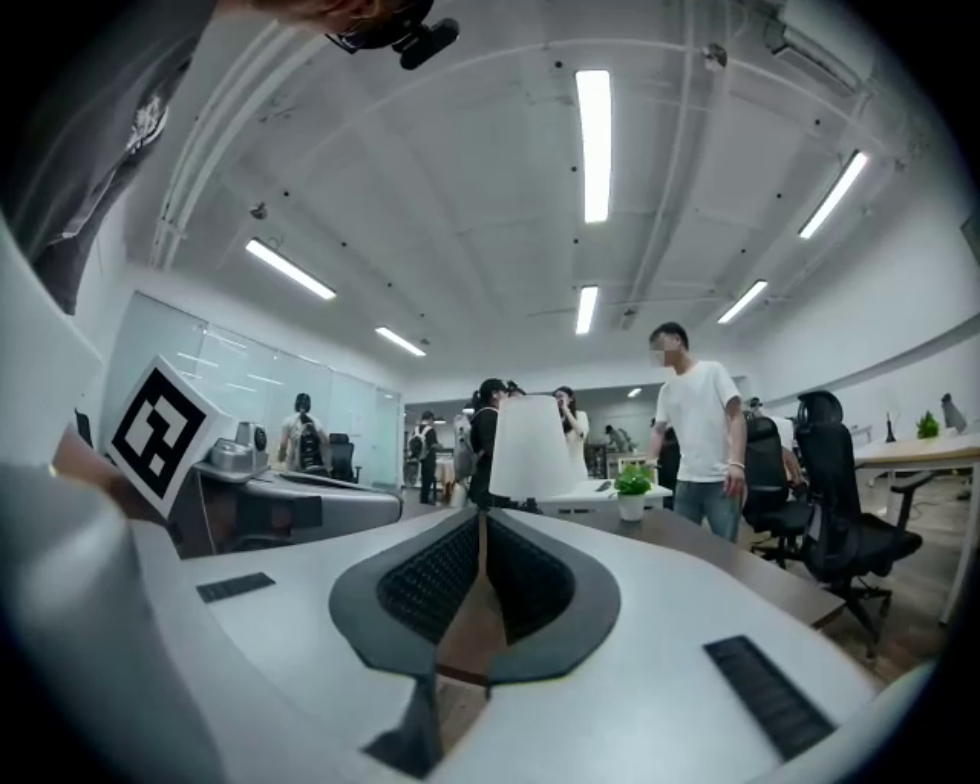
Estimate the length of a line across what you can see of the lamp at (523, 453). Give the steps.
Physical size ~ 12.7 cm
Edges: (493, 453), (567, 453)
Size in pixels = 567 - 493 = 74 px
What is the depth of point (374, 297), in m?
3.704
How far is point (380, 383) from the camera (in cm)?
465.3
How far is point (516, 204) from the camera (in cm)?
216.7
